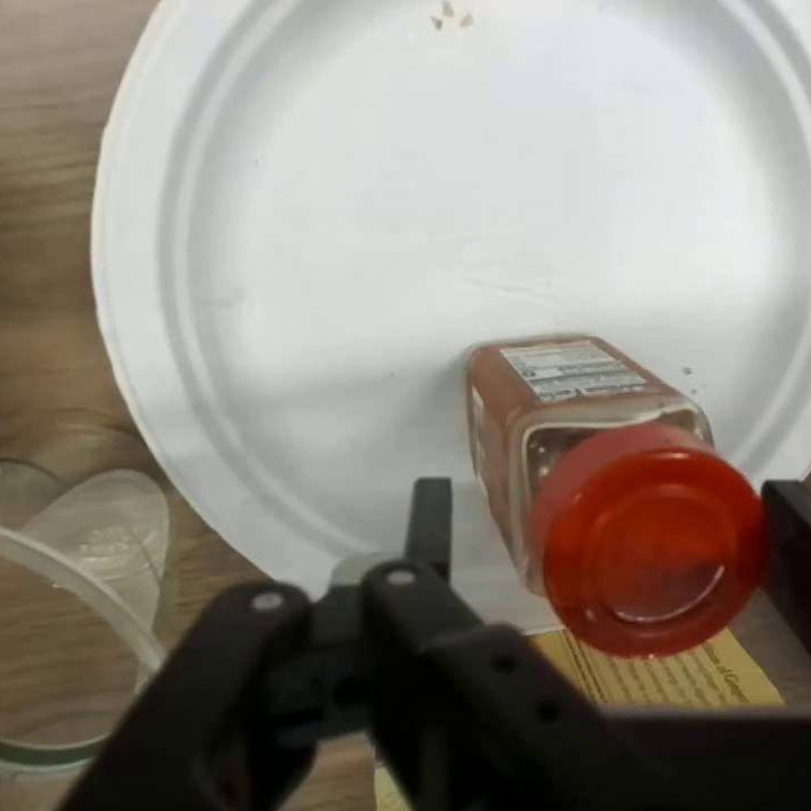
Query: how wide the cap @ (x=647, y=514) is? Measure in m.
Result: About 0.044 m.
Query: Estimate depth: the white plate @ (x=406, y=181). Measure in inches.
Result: About 9.0 in from the camera.
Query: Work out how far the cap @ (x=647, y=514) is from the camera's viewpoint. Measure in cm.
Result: Approximately 14.8 cm.
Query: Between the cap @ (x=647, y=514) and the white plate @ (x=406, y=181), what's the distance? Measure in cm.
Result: roughly 12.6 cm
